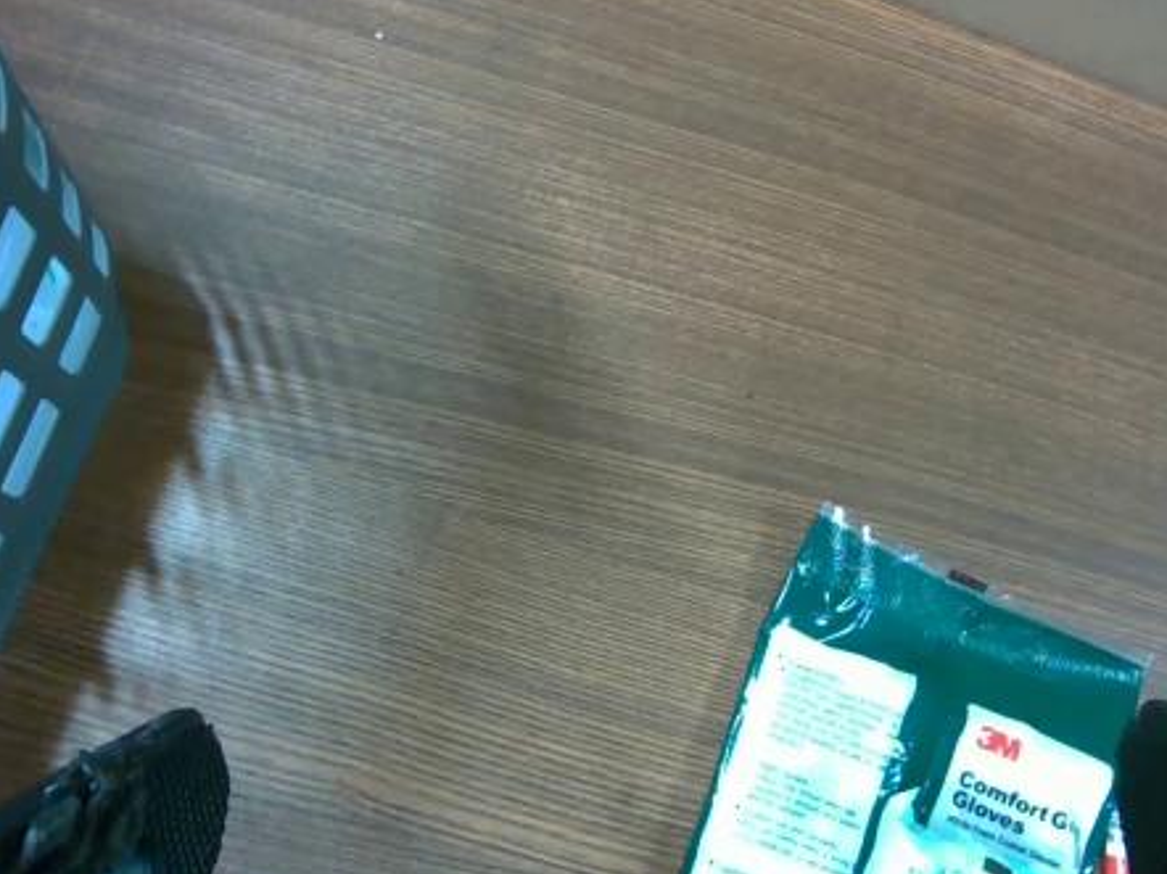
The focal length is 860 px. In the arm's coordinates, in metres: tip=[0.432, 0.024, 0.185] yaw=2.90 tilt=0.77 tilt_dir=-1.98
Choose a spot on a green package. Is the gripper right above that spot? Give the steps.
Green package: pixel (909, 804)
Going straight down, the gripper lands at: (569, 730)
Offset right in the picture ≈ 0.112 m
Offset up in the picture ≈ -0.023 m
Picture right, in the arm's axes = (cos(yaw), sin(yaw)) = (cos(2.90), sin(2.90)) = (-0.971, 0.239)
Picture up, in the arm's axes = (-sin(yaw), cos(yaw)) = (-0.239, -0.971)
Move = offset right × picture right + offset up × picture up = 0.112 × (-0.971, 0.239) + (-0.023) × (-0.239, -0.971) = (-0.103, 0.049) m
New position = tip + move = (0.432, 0.024) + (-0.103, 0.049) = (0.329, 0.073) m
Length of the move = √((-0.103)² + 0.049²) = 0.114 m
Lined up (within 0.02 m)? 0.114 ≥ 0.02, so no
